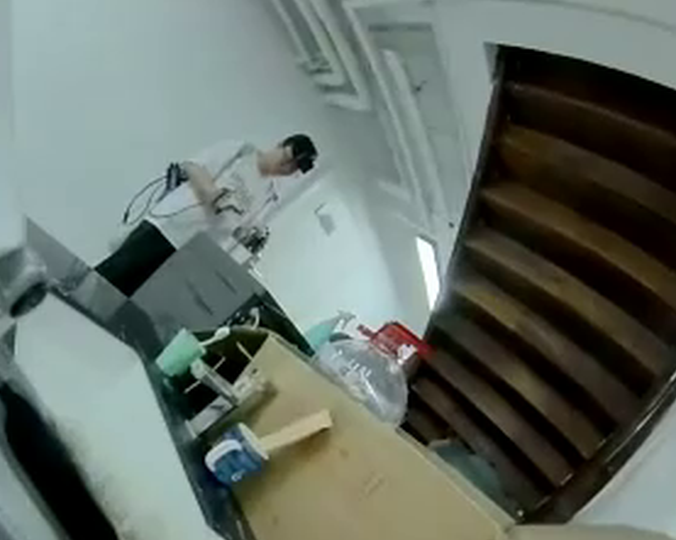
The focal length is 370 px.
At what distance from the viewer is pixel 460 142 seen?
2.350 m

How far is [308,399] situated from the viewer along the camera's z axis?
571 millimetres

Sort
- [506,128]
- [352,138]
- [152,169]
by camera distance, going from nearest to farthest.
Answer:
[506,128]
[152,169]
[352,138]

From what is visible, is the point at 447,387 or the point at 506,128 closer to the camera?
the point at 506,128

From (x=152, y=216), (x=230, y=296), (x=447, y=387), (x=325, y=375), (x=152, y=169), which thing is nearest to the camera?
(x=325, y=375)

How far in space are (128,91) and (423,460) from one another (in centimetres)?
243.9

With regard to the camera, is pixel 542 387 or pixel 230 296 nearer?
pixel 230 296

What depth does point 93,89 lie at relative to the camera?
1.863 meters

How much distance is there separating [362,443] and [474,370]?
211.3cm

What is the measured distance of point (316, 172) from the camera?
3.080 metres

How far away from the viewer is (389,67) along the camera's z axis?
2.212 m

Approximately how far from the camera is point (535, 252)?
1.992m

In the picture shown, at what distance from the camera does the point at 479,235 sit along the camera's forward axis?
2.190 metres

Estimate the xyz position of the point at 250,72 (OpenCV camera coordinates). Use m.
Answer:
(-0.503, -1.346, 2.462)

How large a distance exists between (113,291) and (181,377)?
0.328 metres

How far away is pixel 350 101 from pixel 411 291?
236.9cm

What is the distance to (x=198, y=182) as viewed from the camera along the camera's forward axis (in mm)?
1765

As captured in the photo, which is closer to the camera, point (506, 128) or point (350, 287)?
point (506, 128)

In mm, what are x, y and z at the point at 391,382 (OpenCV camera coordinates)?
(119, 228, 775)

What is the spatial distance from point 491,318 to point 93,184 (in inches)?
97.34

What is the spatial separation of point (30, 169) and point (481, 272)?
8.816 ft

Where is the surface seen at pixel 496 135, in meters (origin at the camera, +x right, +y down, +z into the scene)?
(0.797, -0.682, 1.952)

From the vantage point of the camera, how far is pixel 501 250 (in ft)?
6.832
